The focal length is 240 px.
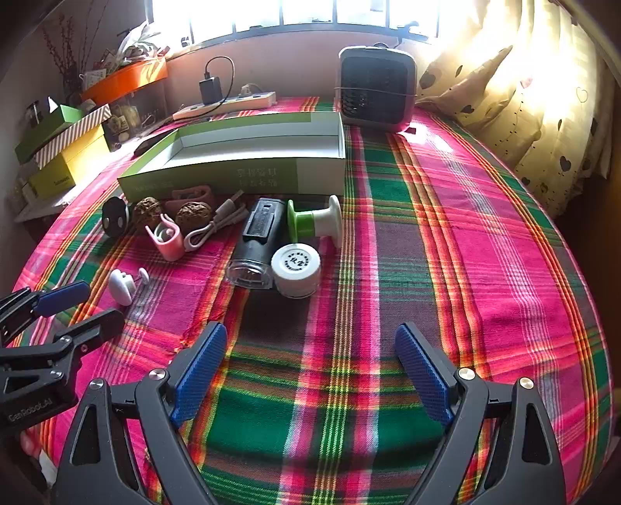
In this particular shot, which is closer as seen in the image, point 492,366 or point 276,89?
point 492,366

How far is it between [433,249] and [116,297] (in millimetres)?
226

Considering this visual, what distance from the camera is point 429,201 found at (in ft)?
0.630

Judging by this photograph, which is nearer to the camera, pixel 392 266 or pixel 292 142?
pixel 392 266

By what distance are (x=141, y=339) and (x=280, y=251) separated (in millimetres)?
105

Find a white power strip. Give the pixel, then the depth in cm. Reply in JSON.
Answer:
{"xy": [229, 103], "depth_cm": 42.6}

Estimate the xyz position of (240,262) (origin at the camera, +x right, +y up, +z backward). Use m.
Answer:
(-0.037, -0.001, -0.126)

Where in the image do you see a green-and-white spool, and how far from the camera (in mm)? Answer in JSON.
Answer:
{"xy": [314, 223], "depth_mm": 141}

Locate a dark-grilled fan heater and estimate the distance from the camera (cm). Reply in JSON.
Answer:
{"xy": [376, 87], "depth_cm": 25.6}

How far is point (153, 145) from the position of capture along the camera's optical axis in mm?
330

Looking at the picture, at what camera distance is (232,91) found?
538 millimetres

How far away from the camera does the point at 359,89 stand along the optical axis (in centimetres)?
26.7

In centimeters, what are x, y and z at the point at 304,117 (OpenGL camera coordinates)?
(-0.5, 18.4, -26.8)

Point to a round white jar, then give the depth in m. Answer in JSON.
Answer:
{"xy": [297, 270], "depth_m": 0.125}

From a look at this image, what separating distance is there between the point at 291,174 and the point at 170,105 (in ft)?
2.358

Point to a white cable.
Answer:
(213, 228)

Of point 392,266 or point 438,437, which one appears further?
point 392,266

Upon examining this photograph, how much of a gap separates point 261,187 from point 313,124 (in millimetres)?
148

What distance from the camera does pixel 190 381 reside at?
69 mm

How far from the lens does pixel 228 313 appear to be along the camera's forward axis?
12.9 cm

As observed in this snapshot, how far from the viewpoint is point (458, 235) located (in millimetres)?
164

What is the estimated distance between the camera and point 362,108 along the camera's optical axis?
0.286m
